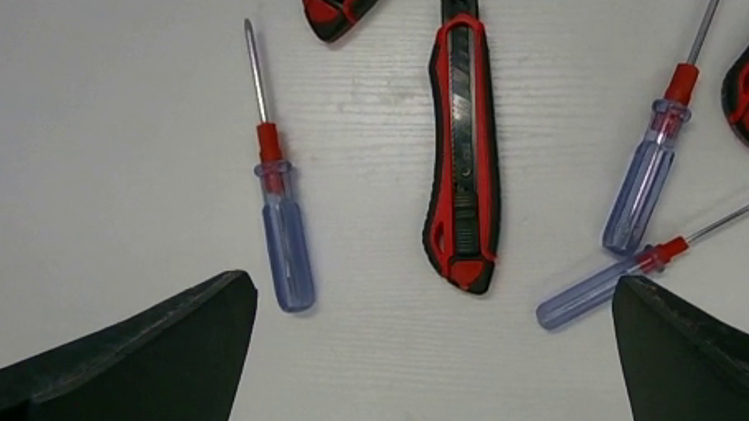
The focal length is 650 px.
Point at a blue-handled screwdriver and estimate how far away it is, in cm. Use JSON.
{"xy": [284, 223], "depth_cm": 34.4}
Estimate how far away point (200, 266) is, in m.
0.361
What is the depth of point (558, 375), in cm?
33.6
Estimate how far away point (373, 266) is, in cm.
35.0
